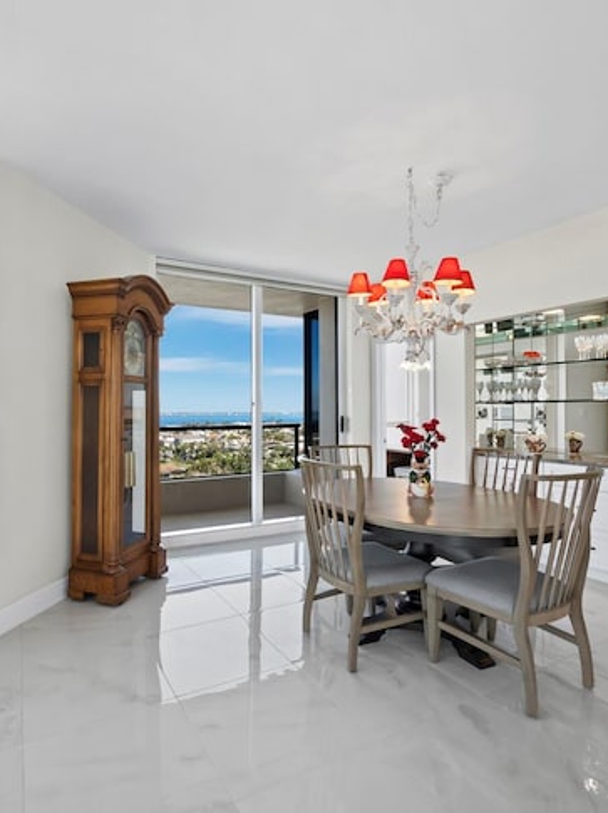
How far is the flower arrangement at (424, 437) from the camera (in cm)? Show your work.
Edge pixels: (401, 446), (445, 436)
Real span ~ 25.2 cm
Span in the image = sqrt((445 - 401)**2 + (446 - 436)**2) = 45 px
Focal length ~ 500 px
Distance = focal length * real span / span in the image = 500 * 25.2 / 45 = 280.0 cm
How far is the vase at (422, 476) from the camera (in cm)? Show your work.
Edge pixels: (426, 459), (426, 499)
Real span ~ 22.3 cm
Span in the image = 499 - 459 = 40 px
Distance = focal length * real span / span in the image = 500 * 22.3 / 40 = 278.8 cm
